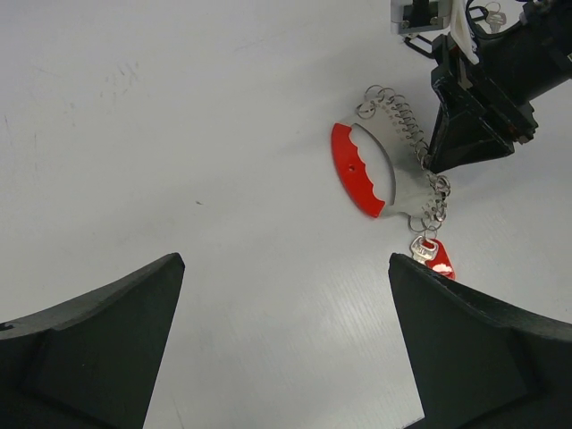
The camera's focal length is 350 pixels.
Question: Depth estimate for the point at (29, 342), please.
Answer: Depth: 62 mm.

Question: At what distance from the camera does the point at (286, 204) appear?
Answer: It's roughly 364 mm from the lens.

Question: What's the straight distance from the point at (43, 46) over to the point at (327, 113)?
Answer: My estimate is 367 mm.

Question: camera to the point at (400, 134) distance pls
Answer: Close to 386 mm.

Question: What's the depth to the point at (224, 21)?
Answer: The camera is 441 mm from the point at (224, 21).

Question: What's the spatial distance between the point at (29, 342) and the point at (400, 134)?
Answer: 384 mm or so.

